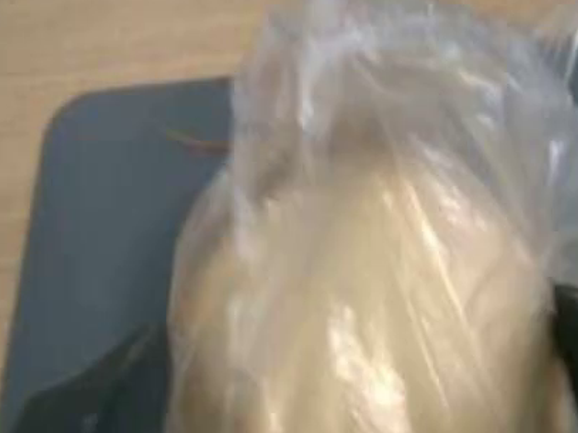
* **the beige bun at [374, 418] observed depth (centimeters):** 11.8
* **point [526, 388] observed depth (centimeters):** 12.6
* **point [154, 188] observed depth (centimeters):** 20.2
